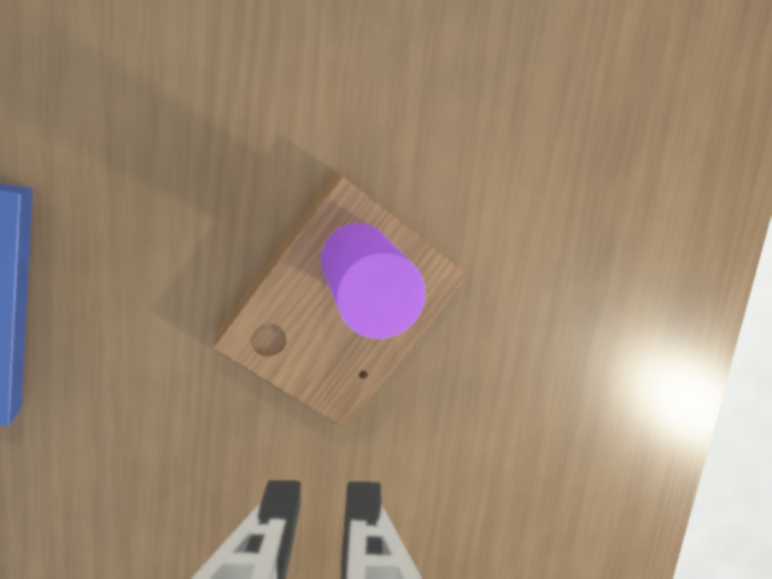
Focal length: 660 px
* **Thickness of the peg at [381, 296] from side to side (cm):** 3 cm
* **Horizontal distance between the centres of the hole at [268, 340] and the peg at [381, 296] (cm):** 5 cm
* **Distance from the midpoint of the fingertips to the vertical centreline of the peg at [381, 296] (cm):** 4 cm
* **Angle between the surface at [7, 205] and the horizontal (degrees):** 0 degrees
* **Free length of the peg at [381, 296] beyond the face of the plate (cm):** 5 cm
